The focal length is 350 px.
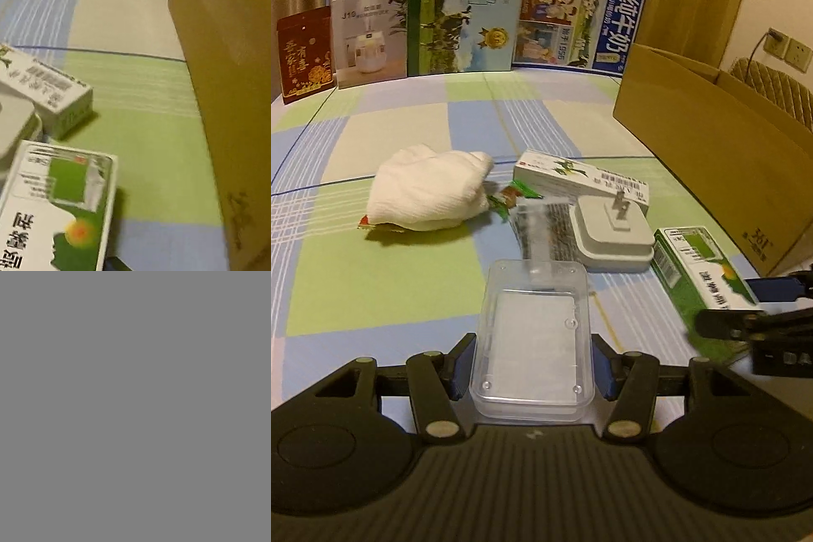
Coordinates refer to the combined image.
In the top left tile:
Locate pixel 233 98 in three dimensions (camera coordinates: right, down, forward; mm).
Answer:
(62, -23, 218)

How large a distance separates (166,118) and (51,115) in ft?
0.30

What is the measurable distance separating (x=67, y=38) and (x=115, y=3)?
0.10m

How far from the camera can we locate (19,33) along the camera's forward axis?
33.1 cm

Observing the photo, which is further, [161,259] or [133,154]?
[133,154]

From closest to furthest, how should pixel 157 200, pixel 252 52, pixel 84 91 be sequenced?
pixel 252 52, pixel 157 200, pixel 84 91

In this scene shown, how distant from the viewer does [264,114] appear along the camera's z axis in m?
0.17

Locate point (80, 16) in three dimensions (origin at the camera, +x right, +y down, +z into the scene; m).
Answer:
(-0.053, -0.128, 0.371)

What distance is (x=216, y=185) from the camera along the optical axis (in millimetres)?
236

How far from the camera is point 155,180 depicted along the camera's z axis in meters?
0.23

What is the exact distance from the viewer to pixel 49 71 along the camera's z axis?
0.26 m

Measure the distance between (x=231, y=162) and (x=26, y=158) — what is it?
122 millimetres

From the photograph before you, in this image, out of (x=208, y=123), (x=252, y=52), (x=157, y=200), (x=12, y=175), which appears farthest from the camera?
(x=208, y=123)

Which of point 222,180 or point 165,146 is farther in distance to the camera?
point 165,146

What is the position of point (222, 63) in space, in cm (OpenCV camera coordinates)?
(6.1, -4.8, 23.9)

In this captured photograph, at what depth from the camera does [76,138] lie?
246 millimetres

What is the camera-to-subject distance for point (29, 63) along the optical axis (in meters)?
0.26

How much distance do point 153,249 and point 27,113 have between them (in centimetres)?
11.1

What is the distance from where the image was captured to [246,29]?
19.5cm

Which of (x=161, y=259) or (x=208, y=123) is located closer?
(x=161, y=259)

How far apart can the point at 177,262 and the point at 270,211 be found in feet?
0.21

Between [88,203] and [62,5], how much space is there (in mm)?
298

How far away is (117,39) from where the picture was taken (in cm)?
34.8
